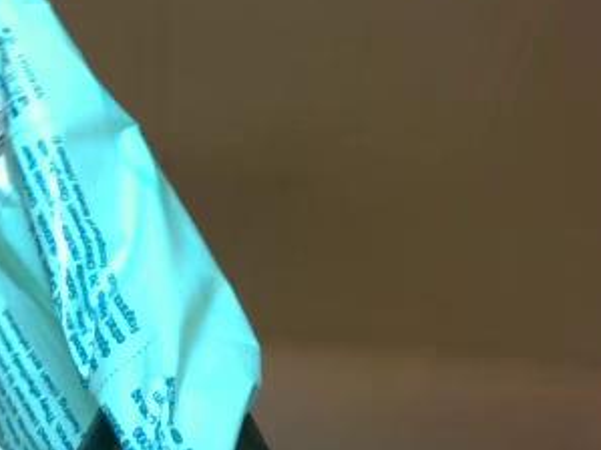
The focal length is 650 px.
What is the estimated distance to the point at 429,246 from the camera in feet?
1.697

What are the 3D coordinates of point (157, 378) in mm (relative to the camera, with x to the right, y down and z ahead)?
(-17, 18, 77)

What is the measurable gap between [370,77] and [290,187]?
0.324ft

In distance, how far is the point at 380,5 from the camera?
373mm

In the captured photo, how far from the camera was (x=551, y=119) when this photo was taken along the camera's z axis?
441 millimetres

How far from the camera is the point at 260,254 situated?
1.675 ft

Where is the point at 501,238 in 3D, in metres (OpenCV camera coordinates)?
(0.143, 0.009, 0.515)

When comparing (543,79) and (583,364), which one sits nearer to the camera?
(543,79)

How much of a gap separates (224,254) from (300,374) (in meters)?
0.146

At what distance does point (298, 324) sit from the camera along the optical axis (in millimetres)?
574

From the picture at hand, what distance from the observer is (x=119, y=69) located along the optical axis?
0.386 meters

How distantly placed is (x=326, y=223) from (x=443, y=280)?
0.114 meters

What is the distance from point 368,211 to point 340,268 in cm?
6.2

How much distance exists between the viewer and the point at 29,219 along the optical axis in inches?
3.35

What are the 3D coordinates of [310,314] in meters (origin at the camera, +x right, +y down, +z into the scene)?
(0.006, 0.075, 0.566)

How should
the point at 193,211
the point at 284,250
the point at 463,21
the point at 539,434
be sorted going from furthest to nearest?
1. the point at 539,434
2. the point at 284,250
3. the point at 193,211
4. the point at 463,21

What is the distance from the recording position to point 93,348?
78mm

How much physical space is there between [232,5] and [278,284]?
24.5cm

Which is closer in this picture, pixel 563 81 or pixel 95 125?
pixel 95 125

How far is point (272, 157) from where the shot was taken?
0.445m

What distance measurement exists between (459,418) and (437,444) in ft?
0.108

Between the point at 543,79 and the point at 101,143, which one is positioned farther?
the point at 543,79

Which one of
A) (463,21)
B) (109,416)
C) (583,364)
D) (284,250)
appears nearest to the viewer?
(109,416)
